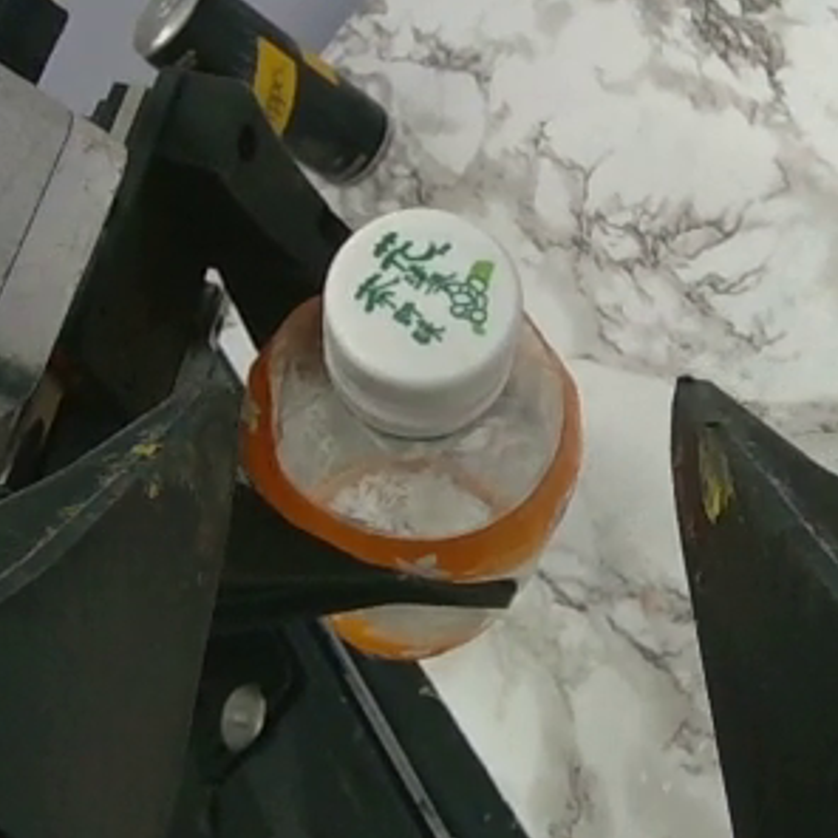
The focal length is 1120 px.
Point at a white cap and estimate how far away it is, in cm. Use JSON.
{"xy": [420, 293], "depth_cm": 16.4}
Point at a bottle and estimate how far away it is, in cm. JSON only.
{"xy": [414, 411], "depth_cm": 16.8}
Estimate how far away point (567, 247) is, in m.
0.516
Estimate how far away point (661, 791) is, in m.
0.373
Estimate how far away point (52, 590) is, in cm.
8.6
